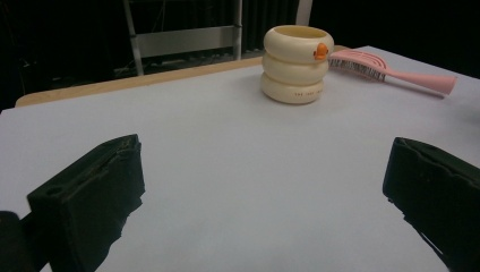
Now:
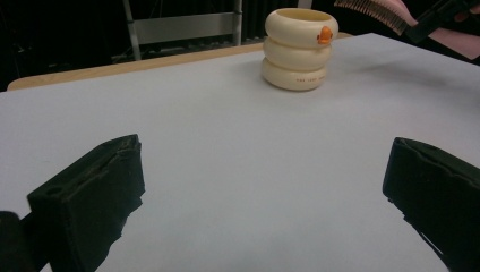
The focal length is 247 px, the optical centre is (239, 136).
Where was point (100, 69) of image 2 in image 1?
[104, 85]
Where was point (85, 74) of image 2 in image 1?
[90, 89]
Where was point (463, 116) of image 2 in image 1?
[458, 127]
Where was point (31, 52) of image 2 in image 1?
[36, 67]
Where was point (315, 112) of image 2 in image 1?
[313, 125]
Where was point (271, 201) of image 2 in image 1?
[270, 213]
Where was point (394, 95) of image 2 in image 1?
[390, 107]
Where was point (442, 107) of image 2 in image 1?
[437, 118]
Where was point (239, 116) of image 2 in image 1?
[239, 129]
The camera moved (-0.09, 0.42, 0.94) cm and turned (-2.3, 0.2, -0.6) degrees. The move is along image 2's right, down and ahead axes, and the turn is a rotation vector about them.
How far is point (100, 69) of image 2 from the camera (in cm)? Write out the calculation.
Same point in image 1: (104, 85)
Lens distortion: small
Corrected for the turn = (104, 85) rotated by (2.3, -0.2, 0.6) degrees = (102, 73)
Parallax in y = 73 − 69 = 4 px, too small to triangulate
Estimated depth ≈ 44.6 cm
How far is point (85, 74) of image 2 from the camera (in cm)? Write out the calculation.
Same point in image 1: (90, 89)
Lens distortion: small
Corrected for the turn = (90, 89) rotated by (2.3, -0.2, 0.6) degrees = (88, 77)
Parallax in x = 88 − 85 = 3 px, too small to triangulate
Estimated depth ≈ 42.7 cm
